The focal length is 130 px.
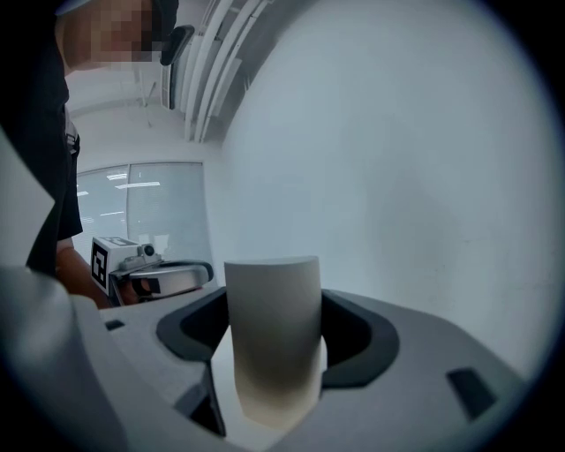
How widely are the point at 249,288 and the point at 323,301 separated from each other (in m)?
0.050

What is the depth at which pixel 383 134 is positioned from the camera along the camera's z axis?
320mm

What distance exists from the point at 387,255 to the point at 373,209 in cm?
16.3

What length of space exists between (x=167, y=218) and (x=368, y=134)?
2009 millimetres

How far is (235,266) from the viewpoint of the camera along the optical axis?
0.073 meters

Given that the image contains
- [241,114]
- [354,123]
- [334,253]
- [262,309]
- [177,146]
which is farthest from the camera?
[177,146]

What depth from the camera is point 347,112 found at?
0.391 meters

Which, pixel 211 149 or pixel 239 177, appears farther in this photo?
pixel 211 149

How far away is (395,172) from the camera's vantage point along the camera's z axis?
1.060 feet

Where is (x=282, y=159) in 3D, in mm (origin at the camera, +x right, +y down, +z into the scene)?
(3, -389, 735)

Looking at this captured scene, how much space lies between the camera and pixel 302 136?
0.588m

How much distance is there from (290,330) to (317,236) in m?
0.567

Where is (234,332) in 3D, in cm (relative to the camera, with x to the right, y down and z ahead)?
(-3.0, 6.9, 7.0)

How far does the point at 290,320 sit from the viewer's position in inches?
2.65

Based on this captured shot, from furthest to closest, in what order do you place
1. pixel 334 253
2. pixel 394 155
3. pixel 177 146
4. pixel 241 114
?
pixel 177 146
pixel 241 114
pixel 334 253
pixel 394 155

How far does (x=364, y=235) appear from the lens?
0.438 meters

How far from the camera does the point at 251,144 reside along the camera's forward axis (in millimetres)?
1013

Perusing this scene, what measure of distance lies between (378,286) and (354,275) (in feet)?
0.331

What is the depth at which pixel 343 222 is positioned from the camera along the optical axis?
1.635 feet

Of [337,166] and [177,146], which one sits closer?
[337,166]

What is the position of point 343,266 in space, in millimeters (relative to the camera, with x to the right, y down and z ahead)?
(259, 169, 514)

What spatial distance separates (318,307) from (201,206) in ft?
6.338

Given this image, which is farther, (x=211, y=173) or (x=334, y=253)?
(x=211, y=173)
